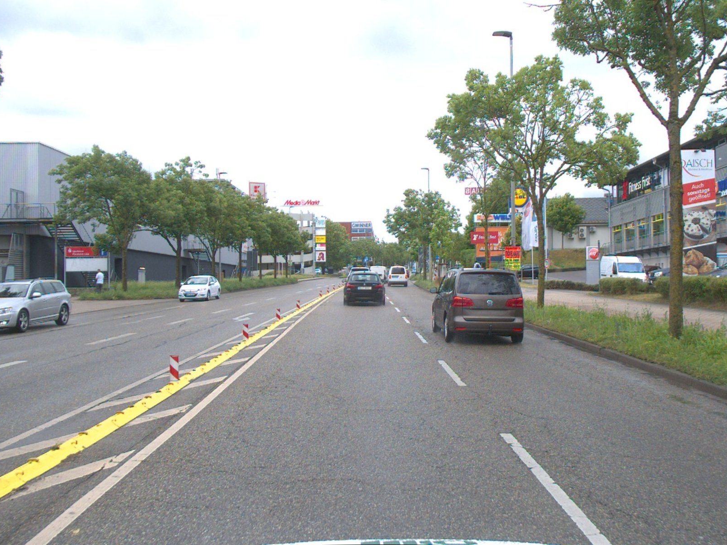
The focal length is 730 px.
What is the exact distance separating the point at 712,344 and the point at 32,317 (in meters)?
18.9

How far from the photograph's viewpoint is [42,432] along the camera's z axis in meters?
7.44

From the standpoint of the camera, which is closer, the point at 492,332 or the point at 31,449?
the point at 31,449

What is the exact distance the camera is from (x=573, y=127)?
69.9 ft

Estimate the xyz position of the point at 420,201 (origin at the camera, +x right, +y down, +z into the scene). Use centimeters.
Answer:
(547, -641, 6984)

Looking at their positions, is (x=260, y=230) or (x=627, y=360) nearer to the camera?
(x=627, y=360)

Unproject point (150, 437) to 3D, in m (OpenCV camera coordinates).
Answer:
(-2.06, 1.52, 7.15)

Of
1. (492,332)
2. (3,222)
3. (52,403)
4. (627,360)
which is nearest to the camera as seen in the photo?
(52,403)

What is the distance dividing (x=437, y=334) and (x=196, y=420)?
1114 centimetres

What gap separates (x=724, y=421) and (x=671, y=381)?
325cm

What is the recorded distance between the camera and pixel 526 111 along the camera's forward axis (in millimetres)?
22729

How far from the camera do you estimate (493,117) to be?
72.4 ft

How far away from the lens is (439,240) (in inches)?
2465

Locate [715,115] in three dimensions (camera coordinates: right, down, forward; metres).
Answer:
(5.86, -2.49, 12.06)

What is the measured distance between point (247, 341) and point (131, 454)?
9.53m

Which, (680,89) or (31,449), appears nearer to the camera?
(31,449)

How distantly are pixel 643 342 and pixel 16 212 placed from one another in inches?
2180

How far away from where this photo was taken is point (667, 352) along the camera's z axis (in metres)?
12.2

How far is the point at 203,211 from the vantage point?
52.4 m

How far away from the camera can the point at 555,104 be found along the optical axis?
68.1ft

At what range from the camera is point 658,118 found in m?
13.3

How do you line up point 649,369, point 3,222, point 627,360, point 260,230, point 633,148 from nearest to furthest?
point 649,369, point 627,360, point 633,148, point 3,222, point 260,230

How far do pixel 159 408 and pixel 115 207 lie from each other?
37.3 meters
